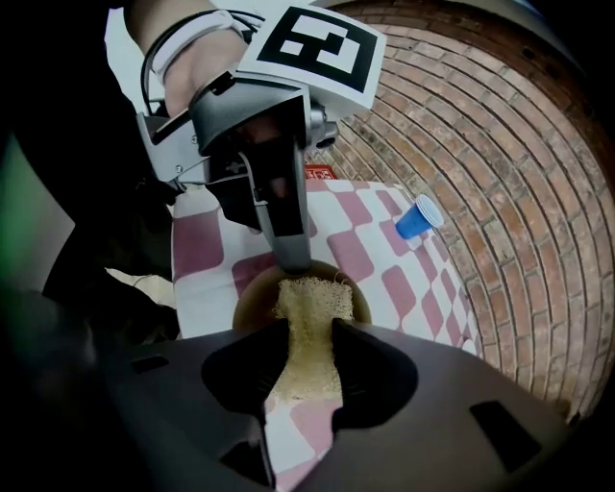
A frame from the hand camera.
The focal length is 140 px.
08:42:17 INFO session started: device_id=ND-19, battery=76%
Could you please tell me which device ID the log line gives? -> It's ND-19.
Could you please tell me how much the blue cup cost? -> I'm sorry, but the photo can't tell me what the blue cup cost.
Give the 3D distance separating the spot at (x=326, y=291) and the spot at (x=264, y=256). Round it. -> 10 cm
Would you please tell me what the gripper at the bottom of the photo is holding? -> It seems to be holding a pale yellow piece of something with a stringy, porous texture.
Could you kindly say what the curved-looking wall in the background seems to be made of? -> The wall seems to be made of reddish-brown bricks with mortar between them.
